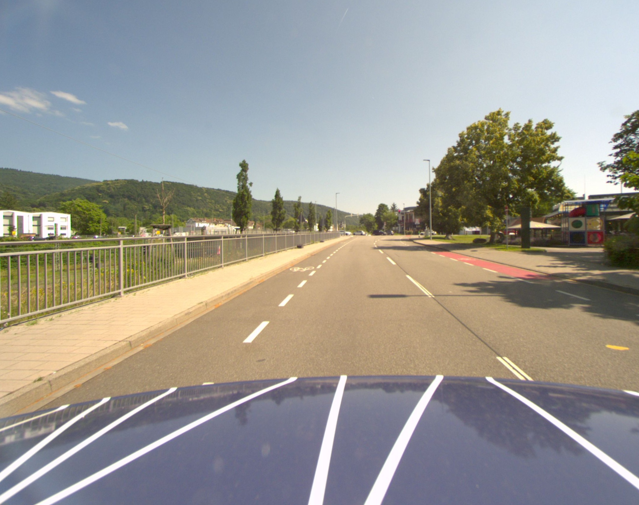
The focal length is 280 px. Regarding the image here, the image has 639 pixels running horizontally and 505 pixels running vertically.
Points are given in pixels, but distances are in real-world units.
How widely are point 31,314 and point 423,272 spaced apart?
33.6 feet

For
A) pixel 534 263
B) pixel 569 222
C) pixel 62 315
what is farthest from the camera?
pixel 569 222

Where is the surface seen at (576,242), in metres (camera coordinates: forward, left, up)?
(25.55, -25.11, 0.96)

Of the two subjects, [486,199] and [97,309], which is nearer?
[97,309]

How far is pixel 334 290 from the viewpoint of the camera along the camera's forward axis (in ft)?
26.0

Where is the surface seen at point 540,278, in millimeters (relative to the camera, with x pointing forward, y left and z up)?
(9007, -7464, -887)

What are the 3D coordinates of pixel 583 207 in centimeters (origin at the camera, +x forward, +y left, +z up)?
(2329, -2371, 404)

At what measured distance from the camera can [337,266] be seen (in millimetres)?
13137

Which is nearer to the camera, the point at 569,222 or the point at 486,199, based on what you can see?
the point at 486,199

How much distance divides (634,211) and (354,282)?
1123 cm

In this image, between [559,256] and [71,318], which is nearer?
[71,318]

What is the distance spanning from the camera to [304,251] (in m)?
21.3

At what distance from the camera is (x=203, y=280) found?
954 centimetres

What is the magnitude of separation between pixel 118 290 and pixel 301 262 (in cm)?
905

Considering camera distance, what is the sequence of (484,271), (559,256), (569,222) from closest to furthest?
(484,271), (559,256), (569,222)

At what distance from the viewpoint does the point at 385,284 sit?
8.67 meters

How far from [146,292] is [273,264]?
601cm

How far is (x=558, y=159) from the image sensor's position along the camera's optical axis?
61.9ft

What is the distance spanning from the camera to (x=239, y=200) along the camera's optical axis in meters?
17.6

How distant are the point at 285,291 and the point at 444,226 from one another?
39.1 m

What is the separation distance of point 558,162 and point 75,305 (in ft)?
88.3

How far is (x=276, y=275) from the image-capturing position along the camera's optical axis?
11.2m

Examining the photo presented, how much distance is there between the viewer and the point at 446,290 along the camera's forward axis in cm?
737
